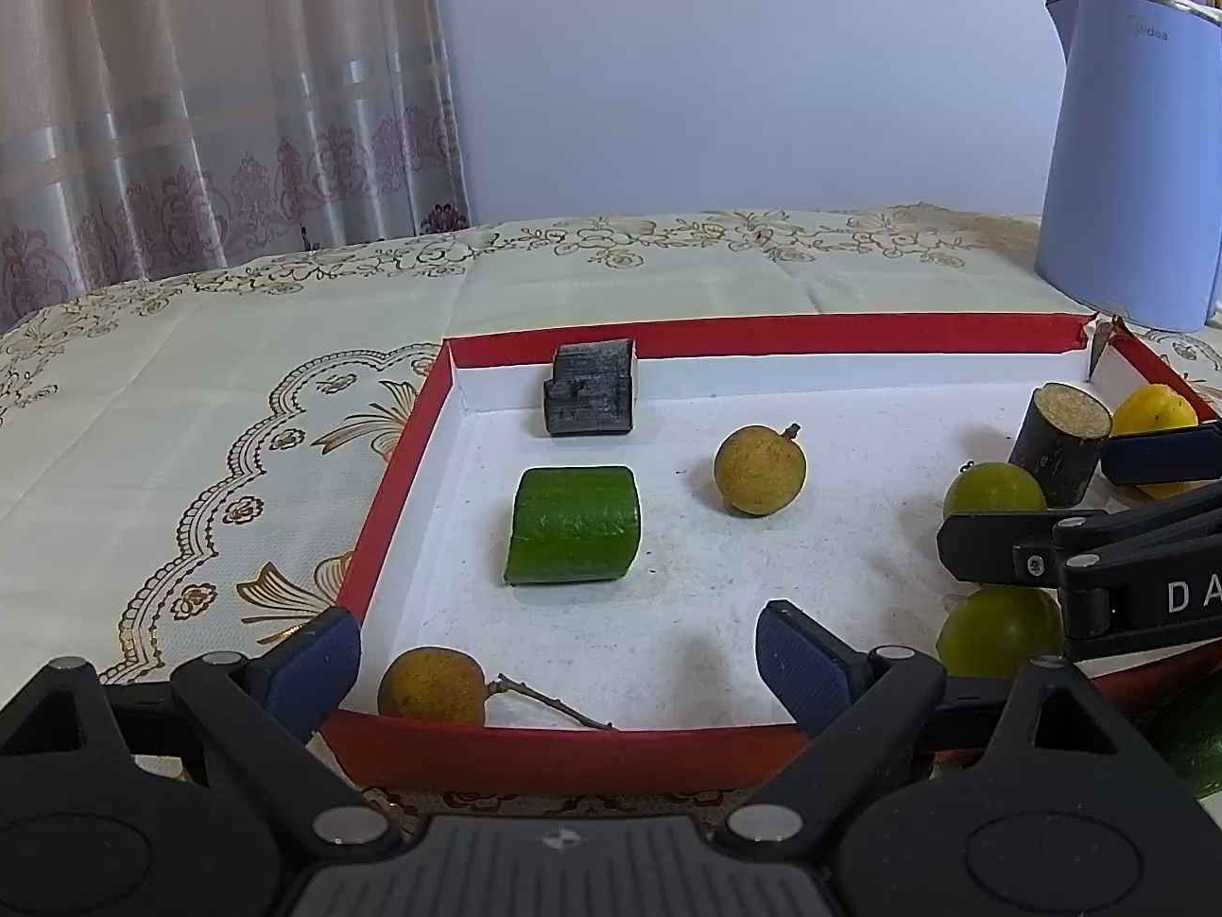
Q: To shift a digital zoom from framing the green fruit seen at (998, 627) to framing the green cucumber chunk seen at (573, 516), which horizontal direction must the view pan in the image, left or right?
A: Left
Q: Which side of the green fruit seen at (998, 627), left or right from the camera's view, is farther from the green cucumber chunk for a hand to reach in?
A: Right
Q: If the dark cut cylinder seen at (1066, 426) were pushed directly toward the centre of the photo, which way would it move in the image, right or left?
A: Left
